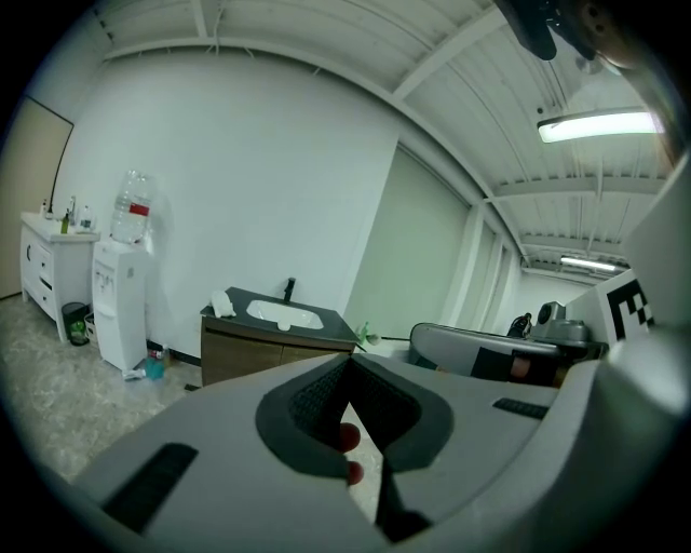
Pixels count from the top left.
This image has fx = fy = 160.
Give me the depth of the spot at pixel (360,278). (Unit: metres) Measured from the camera, the spot at pixel (360,278) is 1.413 metres away.
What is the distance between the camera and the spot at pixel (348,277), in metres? The spot at pixel (348,277) has a depth from the camera of 1.231 metres.
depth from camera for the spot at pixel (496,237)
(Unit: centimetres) In camera coordinates, the spot at pixel (496,237) has a depth of 229.0 centimetres.
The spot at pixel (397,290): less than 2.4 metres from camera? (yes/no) Yes
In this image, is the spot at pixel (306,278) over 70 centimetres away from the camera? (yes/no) Yes
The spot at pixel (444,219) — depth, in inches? The spot at pixel (444,219) is at a depth of 68.6 inches.
